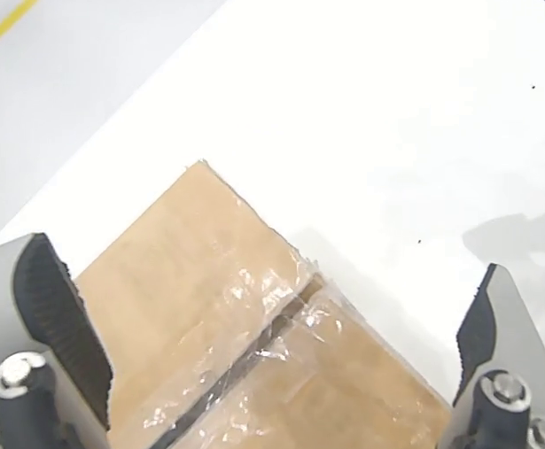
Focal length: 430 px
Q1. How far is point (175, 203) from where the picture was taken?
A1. Estimated at 10.4 inches.

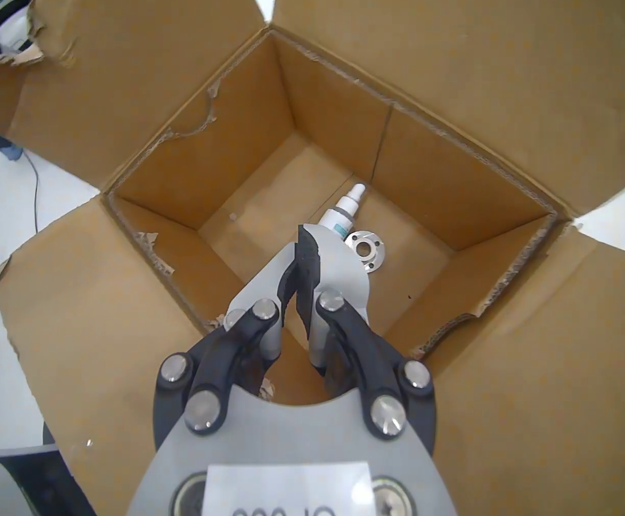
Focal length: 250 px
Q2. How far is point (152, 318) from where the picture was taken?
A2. Estimated at 7.0 inches.

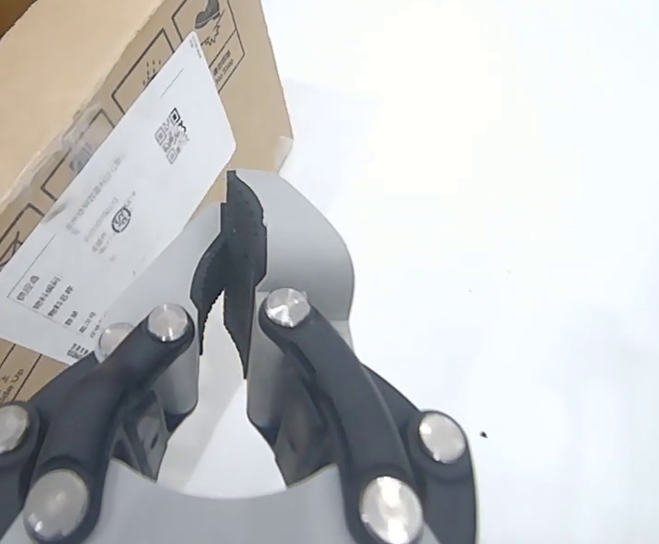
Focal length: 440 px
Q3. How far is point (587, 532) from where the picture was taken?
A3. Estimated at 8.5 inches.

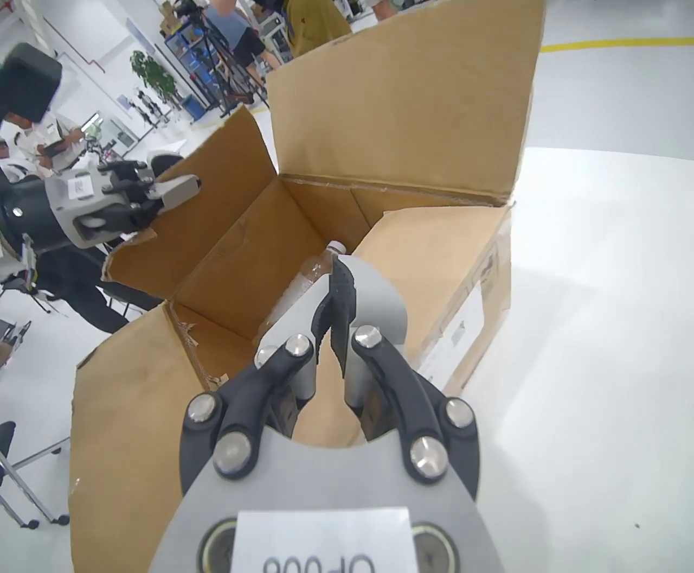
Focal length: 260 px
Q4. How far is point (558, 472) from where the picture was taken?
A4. Estimated at 7.5 inches.

